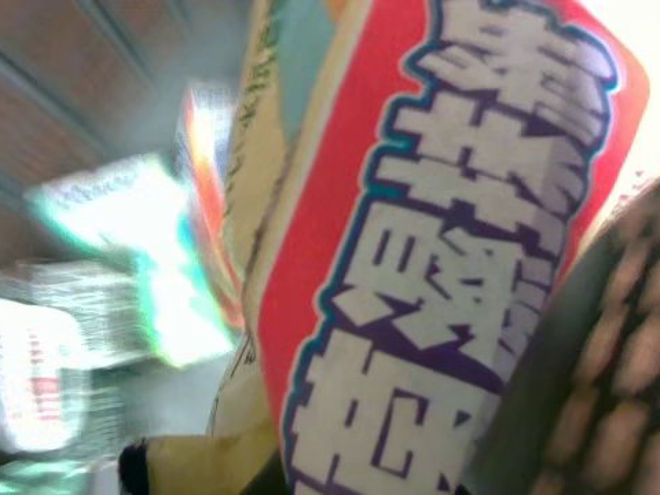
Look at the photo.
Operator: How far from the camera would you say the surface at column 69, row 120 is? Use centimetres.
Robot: 16.9 cm
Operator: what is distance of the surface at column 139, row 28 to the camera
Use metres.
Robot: 0.181 m
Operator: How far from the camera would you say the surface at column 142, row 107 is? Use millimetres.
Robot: 205 mm
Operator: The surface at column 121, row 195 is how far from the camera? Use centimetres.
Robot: 18.5 cm
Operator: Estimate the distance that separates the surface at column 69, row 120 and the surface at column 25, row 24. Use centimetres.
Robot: 3.8 cm
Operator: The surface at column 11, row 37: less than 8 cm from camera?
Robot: nope
